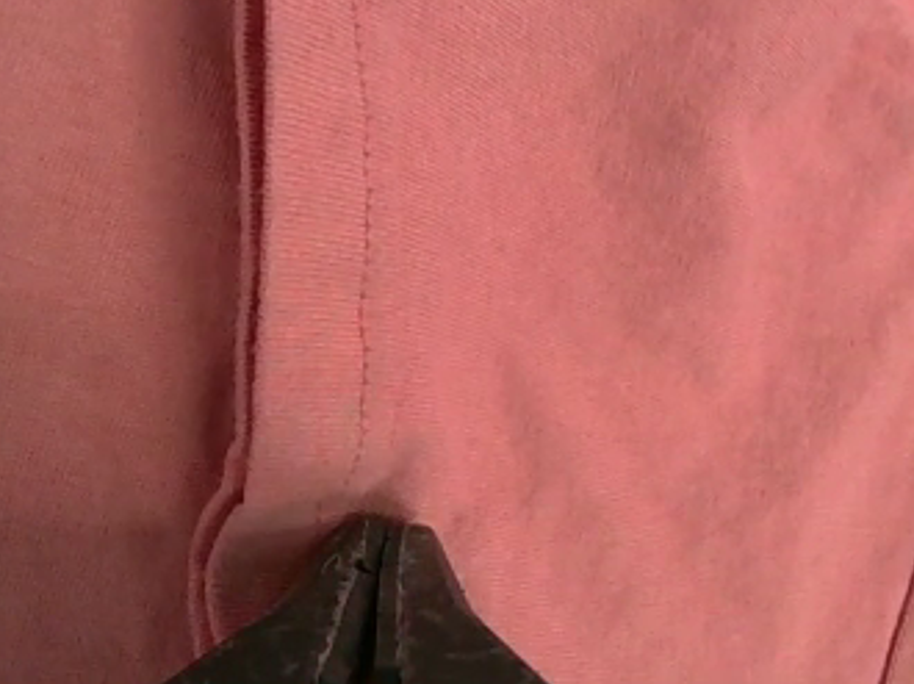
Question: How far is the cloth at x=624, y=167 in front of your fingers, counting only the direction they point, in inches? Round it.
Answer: Approx. 2 inches.

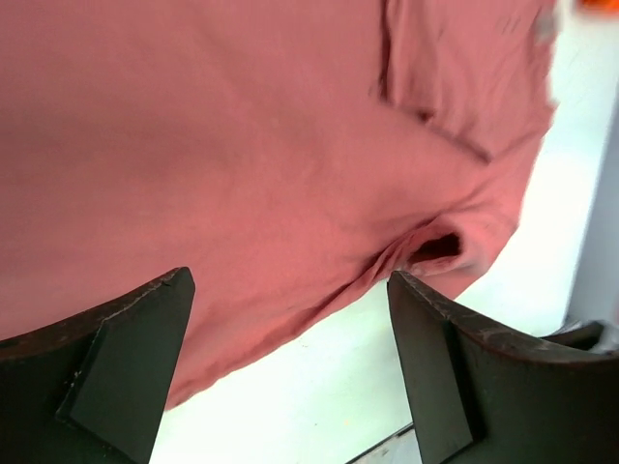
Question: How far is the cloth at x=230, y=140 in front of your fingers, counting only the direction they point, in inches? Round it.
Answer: Approx. 4 inches.

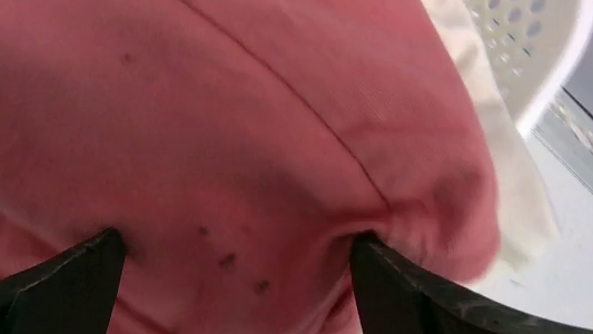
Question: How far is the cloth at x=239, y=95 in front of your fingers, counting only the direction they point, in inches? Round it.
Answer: Approx. 1 inch.

